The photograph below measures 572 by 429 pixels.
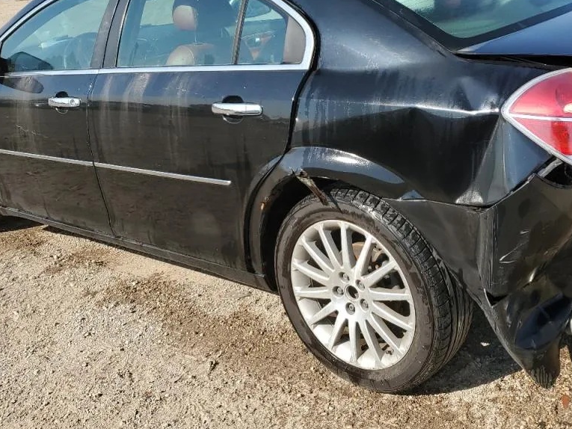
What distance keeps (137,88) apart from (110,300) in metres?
1.17

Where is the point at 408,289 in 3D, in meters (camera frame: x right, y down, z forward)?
(0.42, 0.26, 2.65)

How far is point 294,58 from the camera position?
2888 millimetres

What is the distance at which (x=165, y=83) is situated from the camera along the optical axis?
3340 mm

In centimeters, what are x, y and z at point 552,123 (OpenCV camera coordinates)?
(80, -27, 226)

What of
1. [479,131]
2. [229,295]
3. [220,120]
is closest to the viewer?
[479,131]

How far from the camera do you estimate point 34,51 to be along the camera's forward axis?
13.9ft

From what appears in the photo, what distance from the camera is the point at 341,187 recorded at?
2757mm

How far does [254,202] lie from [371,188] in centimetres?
60

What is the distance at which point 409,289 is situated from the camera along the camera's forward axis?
2645 mm

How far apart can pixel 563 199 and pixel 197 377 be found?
1.68 m

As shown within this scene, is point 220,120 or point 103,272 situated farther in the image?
point 103,272

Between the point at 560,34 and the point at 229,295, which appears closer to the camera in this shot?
the point at 560,34

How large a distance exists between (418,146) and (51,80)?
2.23 meters

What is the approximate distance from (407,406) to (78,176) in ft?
6.66

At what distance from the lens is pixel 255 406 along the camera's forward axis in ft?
9.79

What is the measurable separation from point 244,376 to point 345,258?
2.37ft

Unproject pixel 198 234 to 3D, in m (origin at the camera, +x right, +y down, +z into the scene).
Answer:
(-0.38, 0.08, 3.41)

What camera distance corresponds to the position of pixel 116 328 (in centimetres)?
374

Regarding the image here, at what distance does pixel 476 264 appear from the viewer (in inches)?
95.3

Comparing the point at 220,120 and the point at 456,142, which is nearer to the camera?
the point at 456,142

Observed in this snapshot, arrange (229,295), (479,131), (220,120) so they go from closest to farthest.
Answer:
(479,131)
(220,120)
(229,295)

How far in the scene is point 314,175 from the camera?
2766 millimetres
